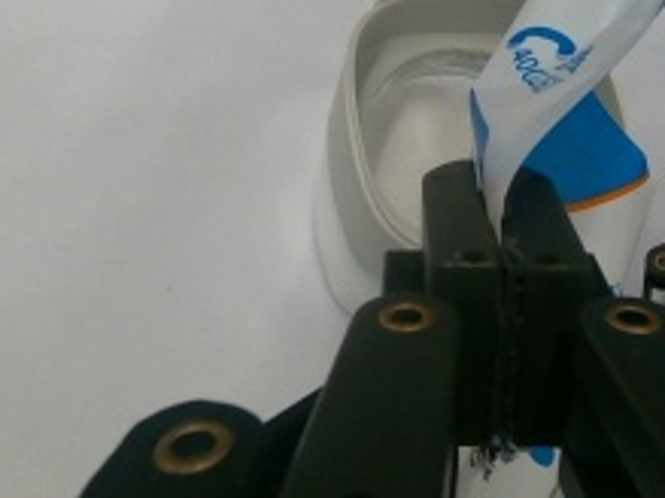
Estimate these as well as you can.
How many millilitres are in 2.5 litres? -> 2,500 millilitres
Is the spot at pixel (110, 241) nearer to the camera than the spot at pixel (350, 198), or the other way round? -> The spot at pixel (350, 198).
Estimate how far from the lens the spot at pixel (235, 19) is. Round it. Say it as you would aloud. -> Eleven inches.
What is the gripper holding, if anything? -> A white and blue packet
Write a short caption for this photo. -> Robot gripper at work above a white surface
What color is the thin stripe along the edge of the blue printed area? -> Orange
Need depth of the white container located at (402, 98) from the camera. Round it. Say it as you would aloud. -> Eight inches.
